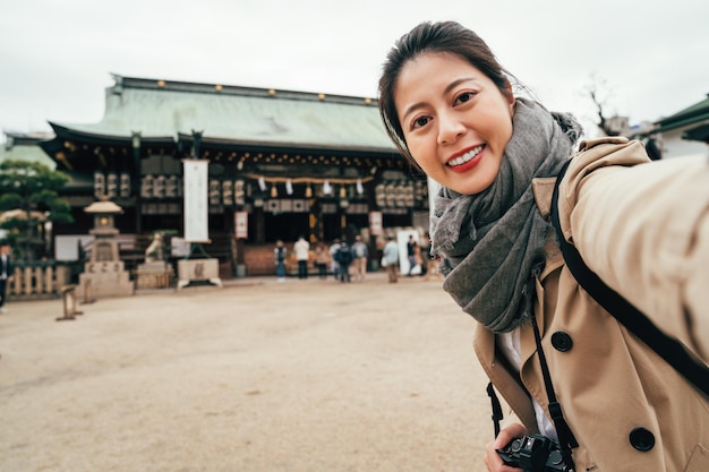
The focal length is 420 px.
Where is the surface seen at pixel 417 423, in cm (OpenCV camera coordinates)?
(43, 129, 287)

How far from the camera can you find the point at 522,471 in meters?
1.07

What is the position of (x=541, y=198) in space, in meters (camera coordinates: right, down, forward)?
(0.41, -0.08, 0.91)

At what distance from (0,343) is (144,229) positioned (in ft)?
34.8

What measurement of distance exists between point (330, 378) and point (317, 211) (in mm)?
13699

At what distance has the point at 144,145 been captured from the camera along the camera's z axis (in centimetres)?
1423

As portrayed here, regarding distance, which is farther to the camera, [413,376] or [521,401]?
[413,376]

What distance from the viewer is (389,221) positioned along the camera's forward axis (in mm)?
19438

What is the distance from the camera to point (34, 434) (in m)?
2.92

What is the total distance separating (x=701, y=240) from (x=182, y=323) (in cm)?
772

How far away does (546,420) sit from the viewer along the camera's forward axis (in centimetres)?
117

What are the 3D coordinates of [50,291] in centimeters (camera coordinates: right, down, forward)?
(-846, 154, 1162)

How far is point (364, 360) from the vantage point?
4.53m

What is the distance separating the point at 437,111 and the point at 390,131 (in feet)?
1.46

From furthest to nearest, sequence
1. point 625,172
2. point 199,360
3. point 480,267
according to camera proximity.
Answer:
point 199,360
point 480,267
point 625,172

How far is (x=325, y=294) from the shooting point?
1056 cm

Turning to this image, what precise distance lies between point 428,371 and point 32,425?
10.7ft

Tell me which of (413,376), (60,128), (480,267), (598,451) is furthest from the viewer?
(60,128)

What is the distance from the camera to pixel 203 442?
271 cm

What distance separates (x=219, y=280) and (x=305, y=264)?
312cm

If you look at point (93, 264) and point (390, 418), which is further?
point (93, 264)

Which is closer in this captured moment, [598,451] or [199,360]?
[598,451]

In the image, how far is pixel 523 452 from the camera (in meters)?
1.06
